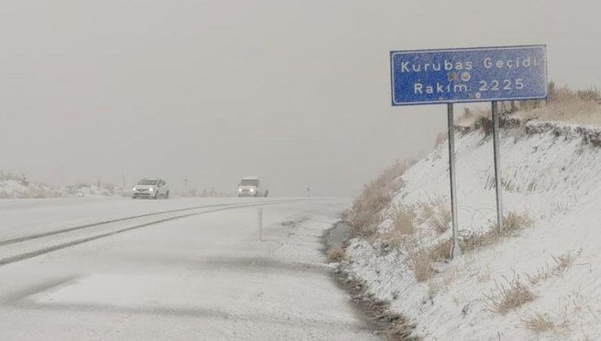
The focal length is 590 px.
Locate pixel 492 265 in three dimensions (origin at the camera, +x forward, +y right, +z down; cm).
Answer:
(835, 271, 134)

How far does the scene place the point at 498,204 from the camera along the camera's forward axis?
33.4 ft

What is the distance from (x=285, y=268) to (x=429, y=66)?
203 inches

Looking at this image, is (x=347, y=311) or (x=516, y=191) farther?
(x=516, y=191)

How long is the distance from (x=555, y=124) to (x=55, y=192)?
37147 mm

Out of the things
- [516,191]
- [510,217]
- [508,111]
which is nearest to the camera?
[510,217]

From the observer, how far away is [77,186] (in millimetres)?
52312

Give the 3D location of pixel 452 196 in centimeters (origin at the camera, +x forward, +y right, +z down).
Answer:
(1047, 269, 45)

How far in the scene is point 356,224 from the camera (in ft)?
65.8

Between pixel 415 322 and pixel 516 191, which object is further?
pixel 516 191

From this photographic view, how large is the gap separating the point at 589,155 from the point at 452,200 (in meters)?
2.79

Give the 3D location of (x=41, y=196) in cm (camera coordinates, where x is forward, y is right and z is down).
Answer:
(3959, -1737, 171)

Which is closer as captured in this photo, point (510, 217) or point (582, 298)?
point (582, 298)

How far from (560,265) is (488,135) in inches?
483

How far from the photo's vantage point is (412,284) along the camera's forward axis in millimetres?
9336

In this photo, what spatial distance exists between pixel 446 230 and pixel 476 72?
3455 mm

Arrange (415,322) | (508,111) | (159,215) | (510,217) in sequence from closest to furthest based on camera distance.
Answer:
(415,322), (510,217), (508,111), (159,215)

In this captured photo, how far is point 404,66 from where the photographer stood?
35.4ft

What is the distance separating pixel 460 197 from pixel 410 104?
533 cm

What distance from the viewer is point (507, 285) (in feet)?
23.5

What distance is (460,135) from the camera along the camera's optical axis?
22.2 meters

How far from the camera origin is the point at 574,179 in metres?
10.6

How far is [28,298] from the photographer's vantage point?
8.84m
